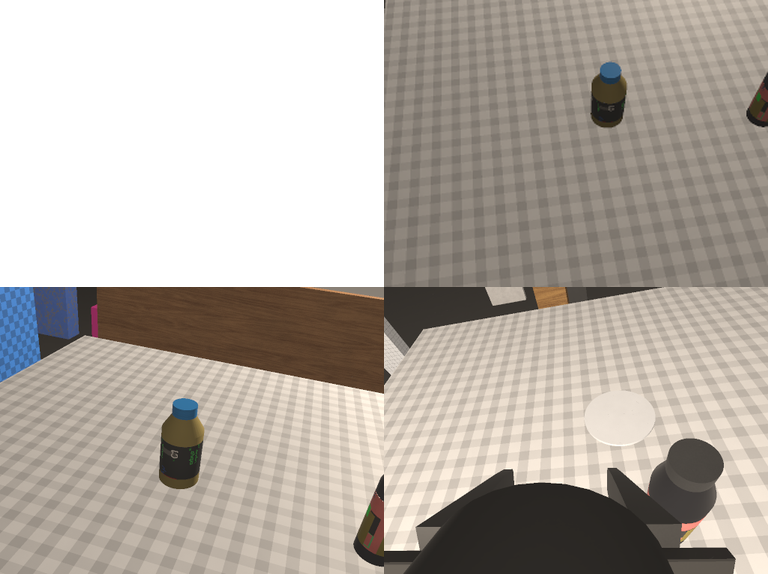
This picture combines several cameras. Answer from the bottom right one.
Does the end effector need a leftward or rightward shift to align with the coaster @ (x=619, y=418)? right
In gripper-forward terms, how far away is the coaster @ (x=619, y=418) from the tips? 18.0 centimetres
